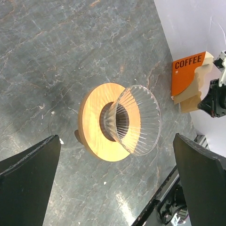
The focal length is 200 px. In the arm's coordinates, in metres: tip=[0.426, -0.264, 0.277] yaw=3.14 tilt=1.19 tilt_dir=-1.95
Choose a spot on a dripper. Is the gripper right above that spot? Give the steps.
Dripper: at (123, 123)
Where the gripper would land: (11, 143)
Gap right in the picture ≈ 0.124 m
Gap up in the picture ≈ 0.032 m
Picture right, in the arm's axes = (cos(yaw), sin(yaw)) = (cos(3.14), sin(3.14)) = (-1.000, 0.002)
Picture up, in the arm's axes = (-sin(yaw), cos(yaw)) = (-0.002, -1.000)
Move = gap right × picture right + gap up × picture up = 0.124 × (-1.000, 0.002) + 0.032 × (-0.002, -1.000) = (-0.124, -0.032) m
Target = tip + move = (0.426, -0.264) + (-0.124, -0.032) = (0.302, -0.296) m
Distance to move = √((-0.124)² + (-0.032)²) = 0.128 m
Lined up (within 0.02 m)? 0.128 ≥ 0.02, so no
